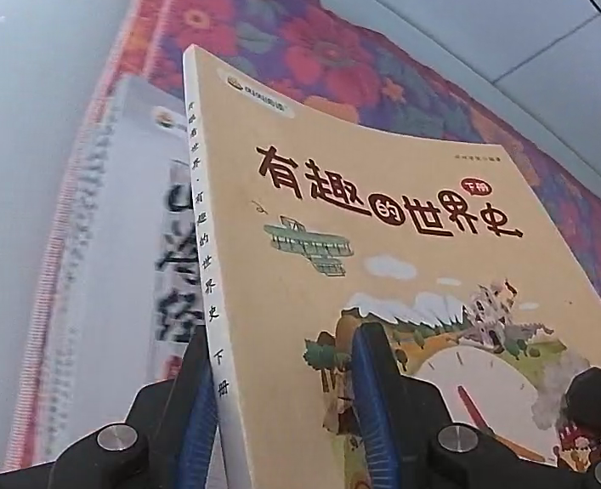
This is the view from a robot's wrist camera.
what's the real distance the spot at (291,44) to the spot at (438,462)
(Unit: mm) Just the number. 346
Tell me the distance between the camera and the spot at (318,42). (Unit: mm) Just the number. 390
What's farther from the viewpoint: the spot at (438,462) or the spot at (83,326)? spot at (83,326)
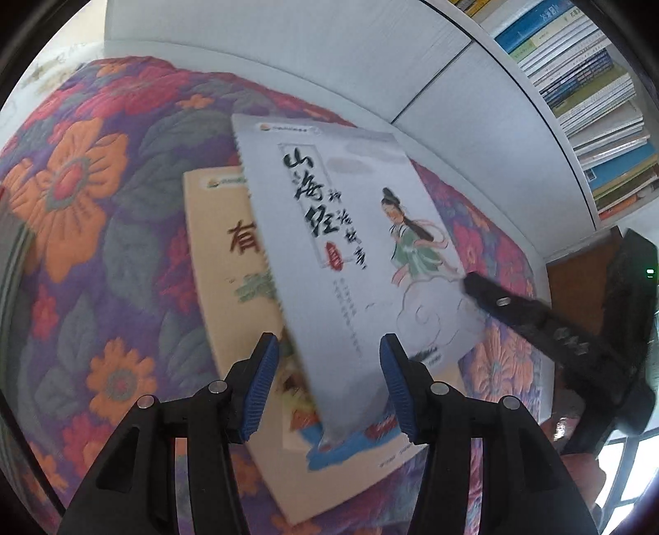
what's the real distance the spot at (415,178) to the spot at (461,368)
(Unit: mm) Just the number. 183
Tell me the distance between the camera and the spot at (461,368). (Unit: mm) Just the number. 190
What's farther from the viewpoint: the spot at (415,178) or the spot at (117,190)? spot at (415,178)
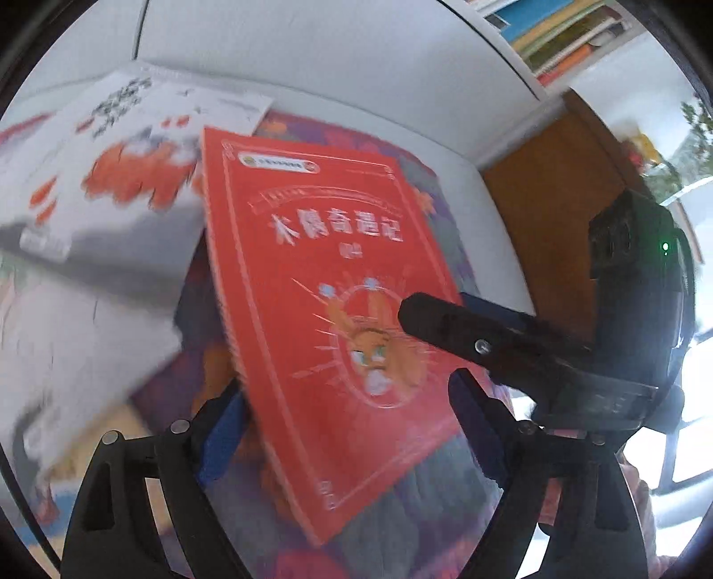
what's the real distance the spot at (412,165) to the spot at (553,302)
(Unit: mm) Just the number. 266
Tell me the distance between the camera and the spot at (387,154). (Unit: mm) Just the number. 237
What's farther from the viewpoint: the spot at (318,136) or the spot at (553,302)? spot at (553,302)
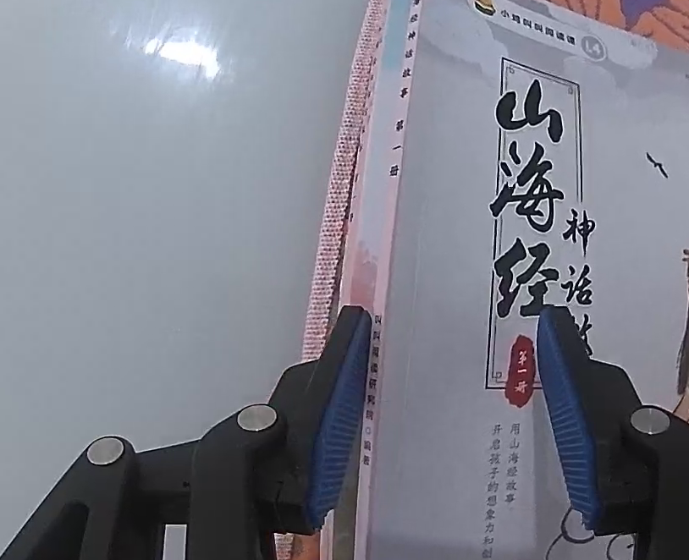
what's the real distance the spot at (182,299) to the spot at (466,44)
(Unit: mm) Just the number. 117
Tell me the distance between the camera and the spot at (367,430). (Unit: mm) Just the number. 116
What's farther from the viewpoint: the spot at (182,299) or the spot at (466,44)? spot at (182,299)
